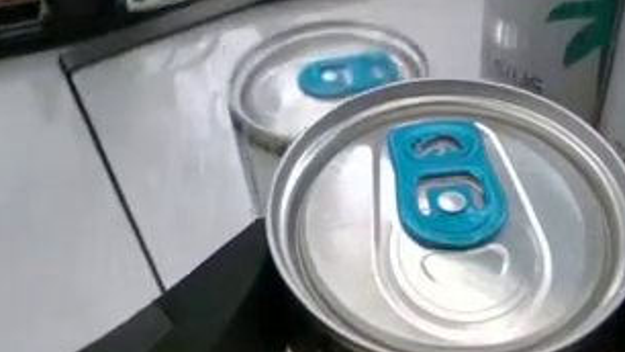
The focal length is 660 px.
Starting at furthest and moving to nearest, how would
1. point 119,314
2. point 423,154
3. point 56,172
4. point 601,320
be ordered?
1. point 56,172
2. point 119,314
3. point 423,154
4. point 601,320

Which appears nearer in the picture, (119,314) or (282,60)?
(282,60)

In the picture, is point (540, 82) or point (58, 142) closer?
point (540, 82)

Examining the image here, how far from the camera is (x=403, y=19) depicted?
20.35 inches

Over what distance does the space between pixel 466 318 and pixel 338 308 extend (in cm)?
1.6

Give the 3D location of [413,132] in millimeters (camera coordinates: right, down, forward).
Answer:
(16, -7, 101)

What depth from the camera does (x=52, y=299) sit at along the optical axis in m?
0.36

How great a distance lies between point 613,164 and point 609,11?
0.363ft

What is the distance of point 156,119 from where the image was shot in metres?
0.46

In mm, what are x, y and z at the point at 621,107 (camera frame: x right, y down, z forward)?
(87, -19, 177)

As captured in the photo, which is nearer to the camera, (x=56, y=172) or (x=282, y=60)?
(x=282, y=60)

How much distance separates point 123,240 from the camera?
1.252 feet

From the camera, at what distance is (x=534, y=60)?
0.667ft

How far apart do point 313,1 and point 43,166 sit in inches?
9.77

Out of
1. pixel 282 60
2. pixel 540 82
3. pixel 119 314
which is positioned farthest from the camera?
pixel 119 314

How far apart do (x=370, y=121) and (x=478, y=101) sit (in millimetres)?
18

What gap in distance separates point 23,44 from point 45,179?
0.16 metres

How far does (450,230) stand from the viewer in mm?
88

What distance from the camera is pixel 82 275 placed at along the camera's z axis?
1.208 feet

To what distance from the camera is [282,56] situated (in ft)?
0.58

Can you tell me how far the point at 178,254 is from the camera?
36.8cm

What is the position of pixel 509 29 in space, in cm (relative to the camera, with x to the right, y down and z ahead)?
(6.3, -4.7, 20.4)
